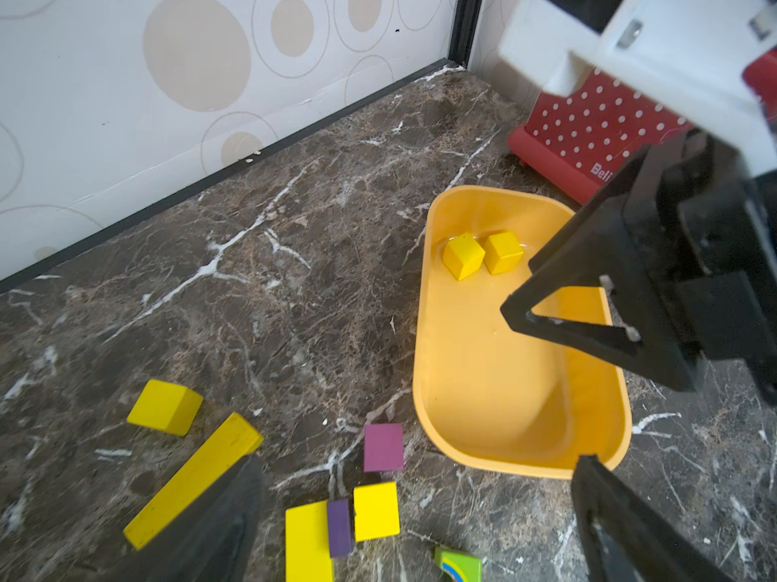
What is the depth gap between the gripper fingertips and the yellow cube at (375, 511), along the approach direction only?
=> about 77 millimetres
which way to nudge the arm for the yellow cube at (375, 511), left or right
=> left
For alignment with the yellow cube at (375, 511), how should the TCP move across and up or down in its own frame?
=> 29 millimetres to the left; 148 millimetres down
